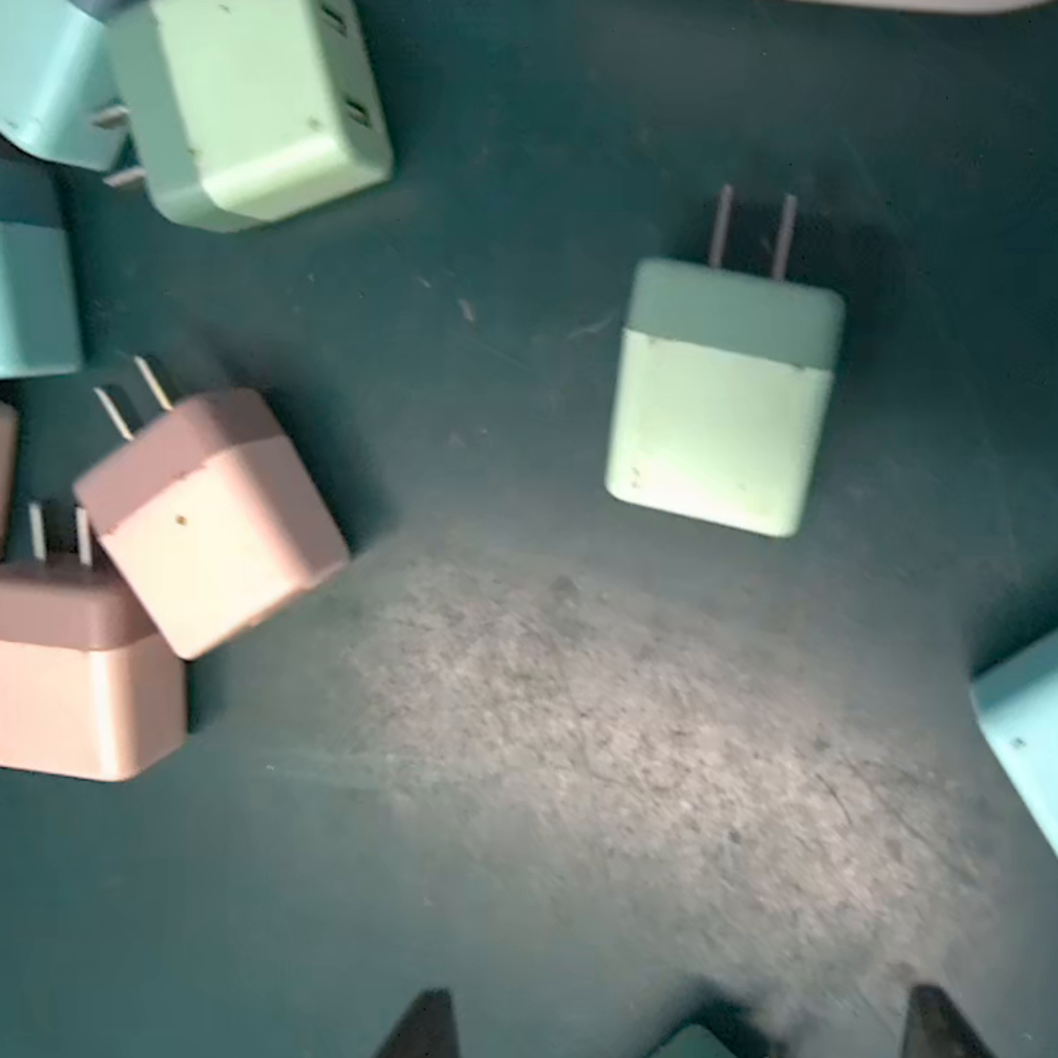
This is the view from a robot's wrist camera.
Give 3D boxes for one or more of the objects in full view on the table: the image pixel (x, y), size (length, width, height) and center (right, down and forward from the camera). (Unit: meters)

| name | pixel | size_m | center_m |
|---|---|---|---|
| pink charger | [216, 522] | [0.057, 0.044, 0.025] | [-0.071, -0.006, 0.226] |

